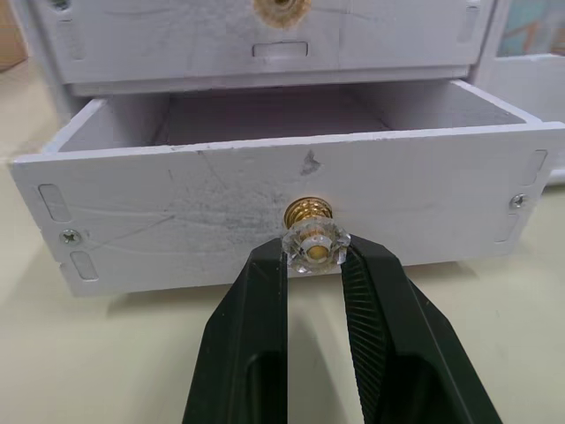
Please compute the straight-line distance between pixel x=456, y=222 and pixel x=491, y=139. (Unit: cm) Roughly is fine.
Best guess: 3 centimeters.
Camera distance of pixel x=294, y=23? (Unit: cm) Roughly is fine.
Close to 11 centimeters.
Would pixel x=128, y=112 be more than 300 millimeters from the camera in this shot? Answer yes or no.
No.
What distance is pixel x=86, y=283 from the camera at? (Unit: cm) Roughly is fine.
The camera is 11 centimeters from pixel x=86, y=283.
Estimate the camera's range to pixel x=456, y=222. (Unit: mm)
Around 113 millimeters.
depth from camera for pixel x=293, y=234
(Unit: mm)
It's roughly 91 millimeters from the lens.
